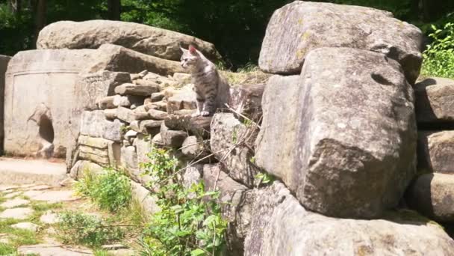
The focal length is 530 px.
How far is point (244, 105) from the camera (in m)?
3.844
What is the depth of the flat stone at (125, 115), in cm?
666.8
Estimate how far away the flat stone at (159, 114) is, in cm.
570.3
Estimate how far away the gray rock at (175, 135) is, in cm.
483.2
